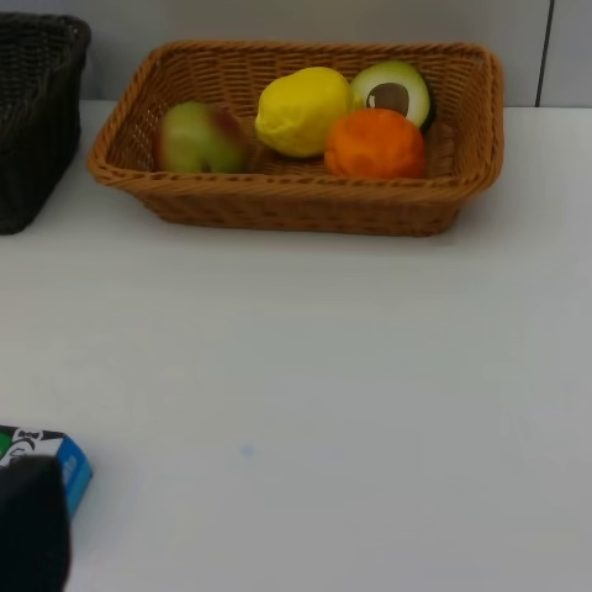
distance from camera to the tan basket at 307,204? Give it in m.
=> 0.52 m
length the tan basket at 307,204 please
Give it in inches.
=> 12 in
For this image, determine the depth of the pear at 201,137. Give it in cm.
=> 53 cm
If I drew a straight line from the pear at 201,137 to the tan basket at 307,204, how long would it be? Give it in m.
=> 0.09 m
